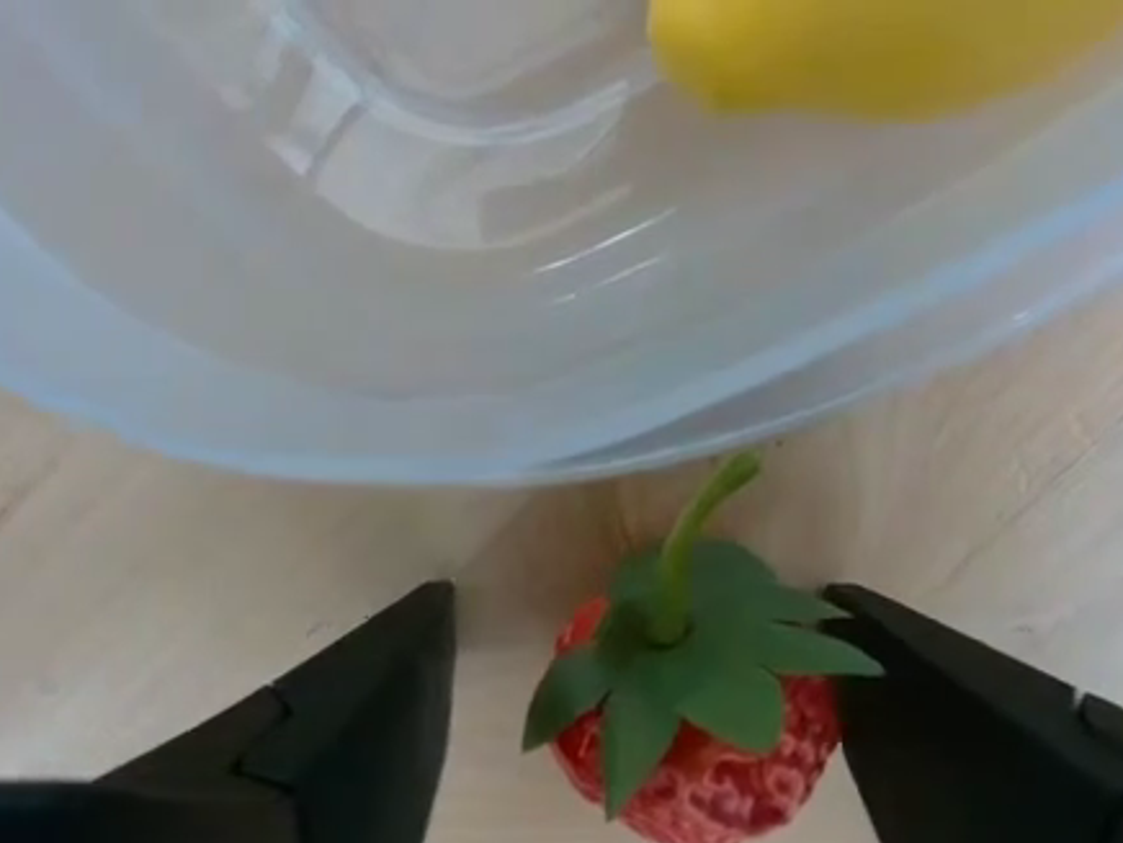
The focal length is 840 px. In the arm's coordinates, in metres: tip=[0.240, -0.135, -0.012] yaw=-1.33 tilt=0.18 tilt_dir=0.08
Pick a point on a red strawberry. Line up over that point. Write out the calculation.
Red strawberry: at (701, 723)
Spot straight below the gripper: (618, 617)
Offset right in the image ≈ 0.006 m
Offset up in the image ≈ -0.002 m
Image right, in the arm's axes = (cos(yaw), sin(yaw)) = (cos(-1.33), sin(-1.33)) = (0.238, -0.971)
Image up, in the arm's axes = (-sin(yaw), cos(yaw)) = (0.971, 0.238)
Move = offset right · image right + offset up · image up = 0.006 · (0.238, -0.971) + (-0.002) · (0.971, 0.238) = (-0.001, -0.006) m
New position = tip + move = (0.240, -0.135) + (-0.001, -0.006) = (0.239, -0.141) m
Length of the move = √((-0.001)² + (-0.006)²) = 0.006 m
Lined up already (within 0.02 m)? 0.006 < 0.02, so yes
